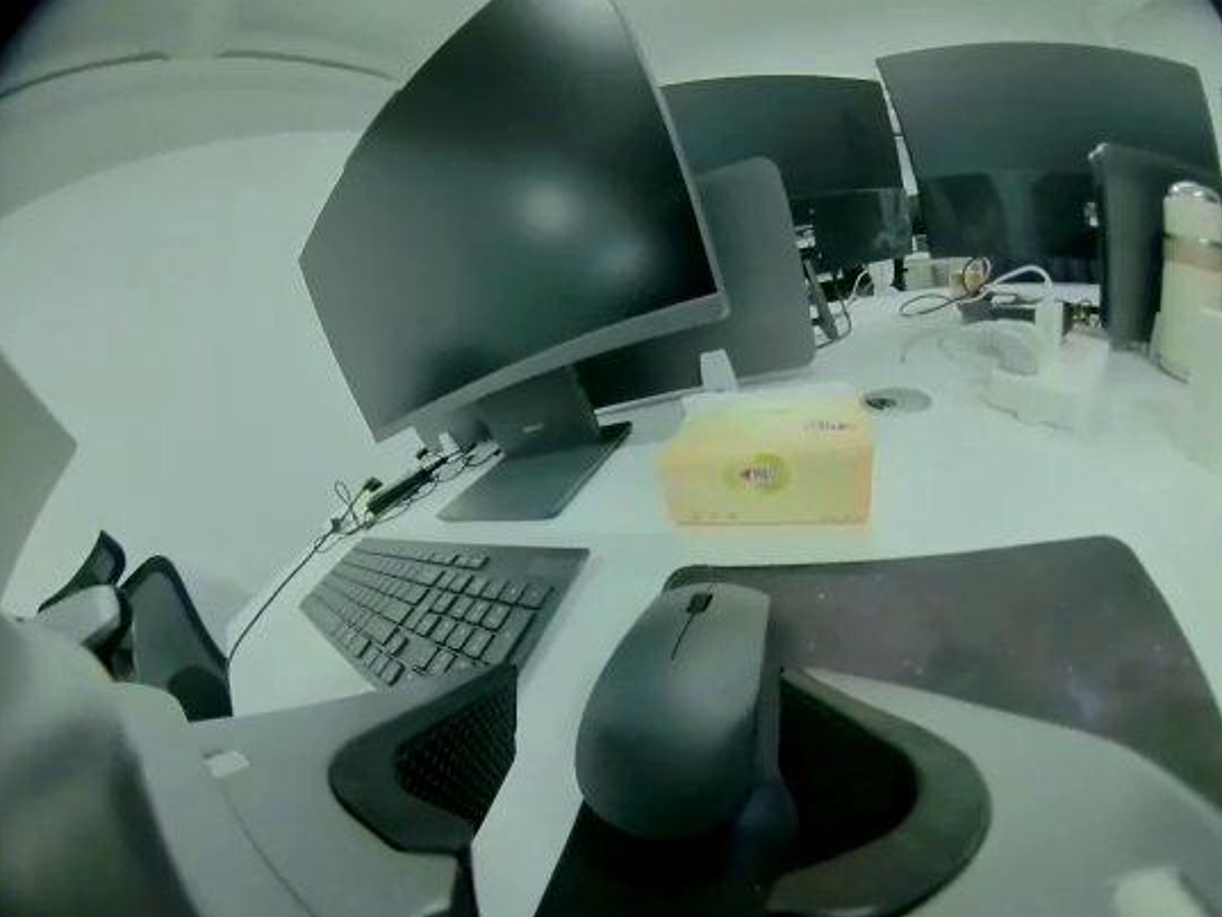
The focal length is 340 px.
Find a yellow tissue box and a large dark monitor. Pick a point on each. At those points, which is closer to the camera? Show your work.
Yellow tissue box: pixel (754, 458), depth: about 17.6 cm
Large dark monitor: pixel (510, 226), depth: about 20.7 cm
Depths: 17.6 < 20.7
Closer to the camera: yellow tissue box
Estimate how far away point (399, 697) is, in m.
0.05
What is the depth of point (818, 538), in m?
0.18
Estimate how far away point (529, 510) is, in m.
0.31
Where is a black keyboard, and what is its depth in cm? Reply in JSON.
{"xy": [410, 610], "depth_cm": 22.4}
